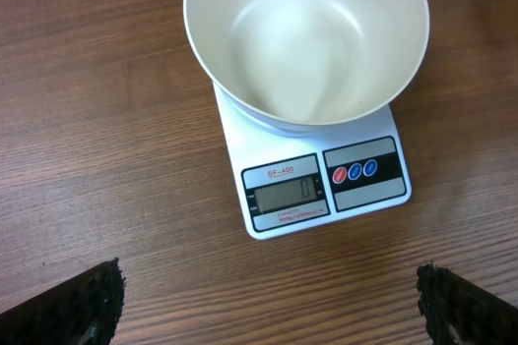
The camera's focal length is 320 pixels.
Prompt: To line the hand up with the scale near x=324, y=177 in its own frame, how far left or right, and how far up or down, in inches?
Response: Right: 1.6 inches and down: 2.3 inches

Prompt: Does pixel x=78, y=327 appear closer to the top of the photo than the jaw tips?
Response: No

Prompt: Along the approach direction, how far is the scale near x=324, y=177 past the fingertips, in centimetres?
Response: Approx. 17.7 centimetres

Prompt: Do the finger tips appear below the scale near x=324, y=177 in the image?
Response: Yes

